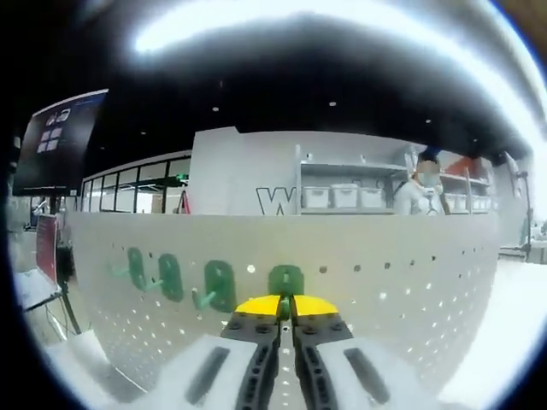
estimated depth of the spot at pixel (276, 149) ... 2.673 m.
distance from camera to the spot at pixel (322, 318) ... 0.114 m.
estimated depth of the spot at pixel (425, 298) ... 0.157 m.
real distance the spot at pixel (246, 184) to the spot at pixel (359, 85) ... 2.095 m.
